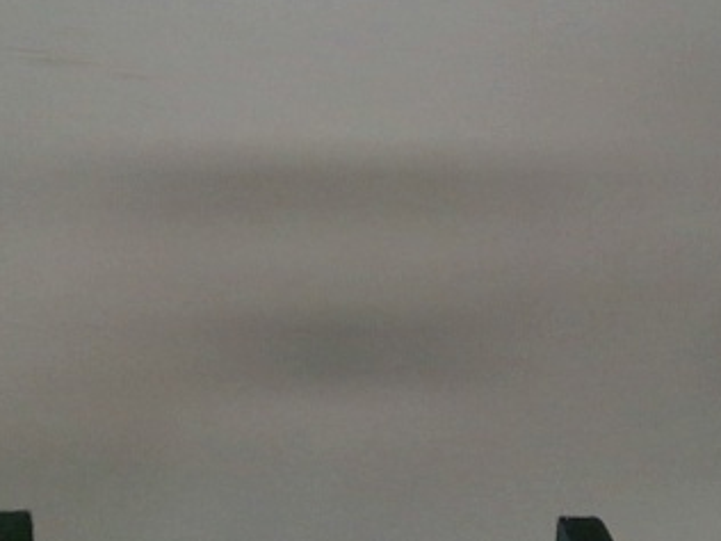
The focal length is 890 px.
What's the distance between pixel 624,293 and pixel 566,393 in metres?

0.064

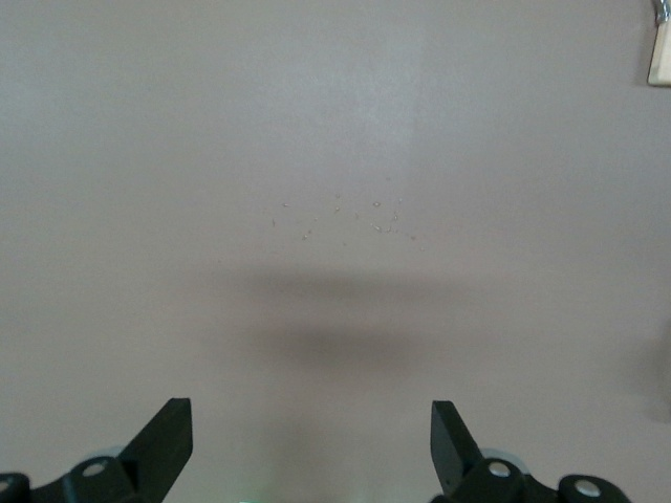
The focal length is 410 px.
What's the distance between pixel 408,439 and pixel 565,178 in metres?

0.387

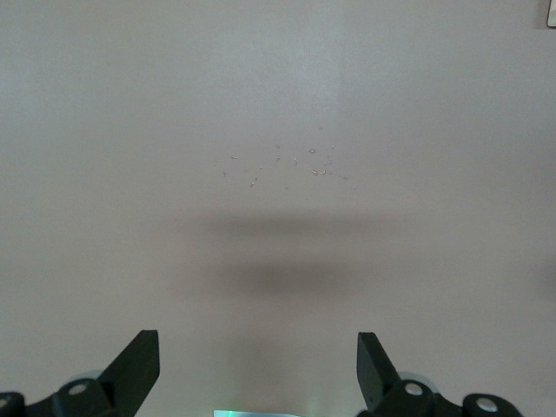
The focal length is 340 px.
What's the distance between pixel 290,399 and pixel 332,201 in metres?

0.341

